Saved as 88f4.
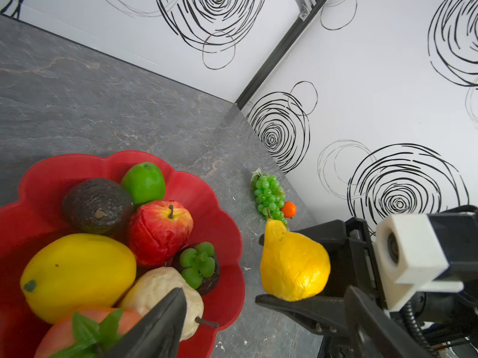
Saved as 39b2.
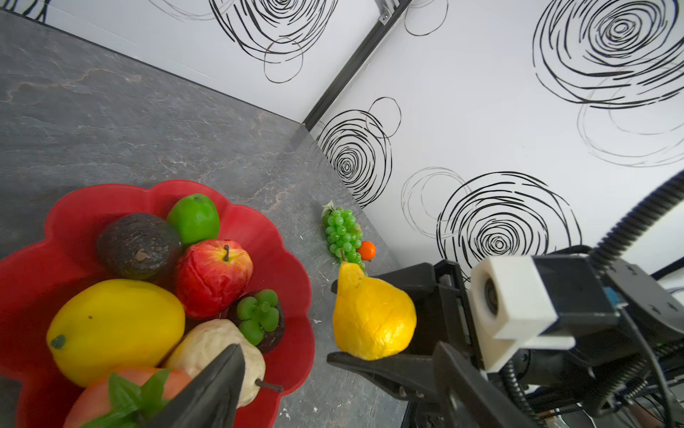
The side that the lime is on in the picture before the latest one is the left.
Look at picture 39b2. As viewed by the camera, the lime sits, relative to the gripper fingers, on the left.
